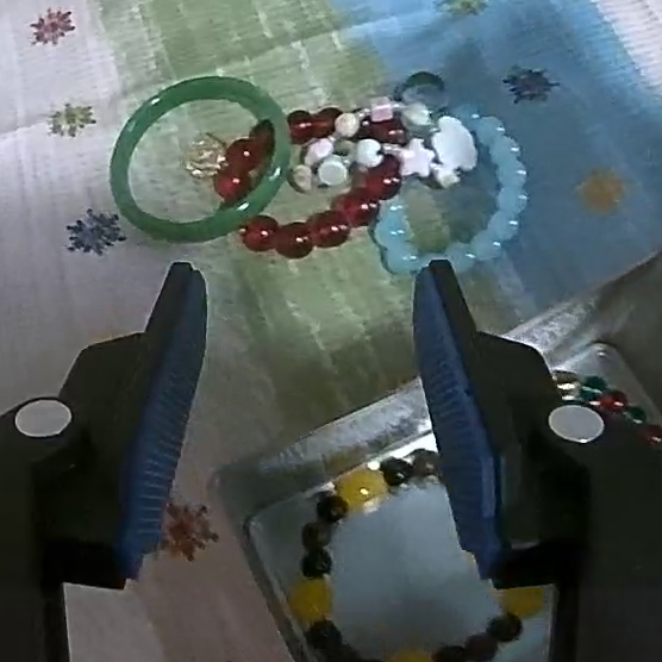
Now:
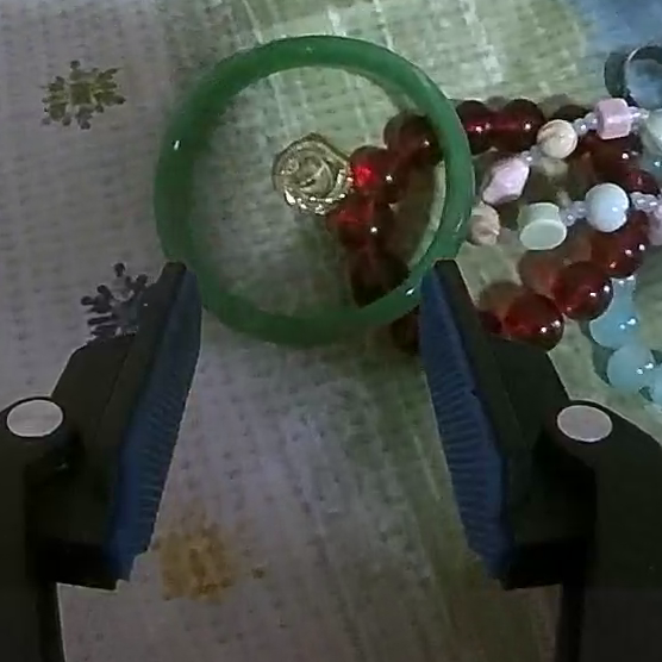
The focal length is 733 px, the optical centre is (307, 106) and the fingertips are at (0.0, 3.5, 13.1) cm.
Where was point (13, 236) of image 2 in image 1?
[28, 200]
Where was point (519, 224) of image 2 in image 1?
[321, 172]
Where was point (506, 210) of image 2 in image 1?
[316, 166]
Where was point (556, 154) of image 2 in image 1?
[345, 133]
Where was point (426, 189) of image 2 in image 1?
[268, 160]
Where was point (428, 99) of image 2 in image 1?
[272, 112]
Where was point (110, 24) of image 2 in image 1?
[88, 82]
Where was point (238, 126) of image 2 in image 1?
[161, 133]
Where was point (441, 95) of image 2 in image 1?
[280, 110]
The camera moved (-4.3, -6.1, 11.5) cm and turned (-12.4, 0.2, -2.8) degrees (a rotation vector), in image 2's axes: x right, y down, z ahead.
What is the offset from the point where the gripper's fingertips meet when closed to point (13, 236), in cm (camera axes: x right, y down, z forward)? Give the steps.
Match in image 1: (28, 200)
Lens distortion: large, but it mostly cancels out here
Without the rotation = (28, 200) rotated by (12.4, -0.2, 2.8) degrees = (25, 27)
Disparity in y = 27 − 236 = -209 px
Pixels from centre = 27 − 106 = -79 px
Depth = (focal length × move down − pixels from centre × move ahead) ÷ disparity = (733 × (-6.1) − (-79) × 11.5) ÷ (-209) = (-4471.3 − (-908.5)) ÷ (-209) = -3562.8 ÷ (-209) = 17.0 cm
Right of the camera ≈ -7.3 cm
Down from the camera ≈ 3.2 cm
From the fingertips = (right, down, depth) − fingertips = (-7.3, 3.2, 17.0) − (0.0, 3.5, 13.1) = (-7.3, -0.3, 3.9) cm
Between the fingers? no
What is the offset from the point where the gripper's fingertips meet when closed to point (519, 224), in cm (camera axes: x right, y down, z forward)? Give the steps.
Match in image 1: (321, 172)
Lens distortion: small
Without the rotation = (321, 172) rotated by (12.4, -0.2, 2.8) degrees = (319, 13)
Disparity in y = 13 − 224 = -211 px
Pixels from centre = 13 − 106 = -93 px
Depth = (focal length × move down − pixels from centre × move ahead) ÷ disparity = (733 × (-6.1) − (-93) × 11.5) ÷ (-211) = (-4471.3 − (-1069.5)) ÷ (-211) = -3401.8 ÷ (-211) = 16.1 cm
Right of the camera ≈ 4.8 cm
Down from the camera ≈ 2.7 cm
From the fingertips = (right, down, depth) − fingertips = (4.8, 2.7, 16.1) − (0.0, 3.5, 13.1) = (4.8, -0.8, 3.0) cm
Between the fingers? no
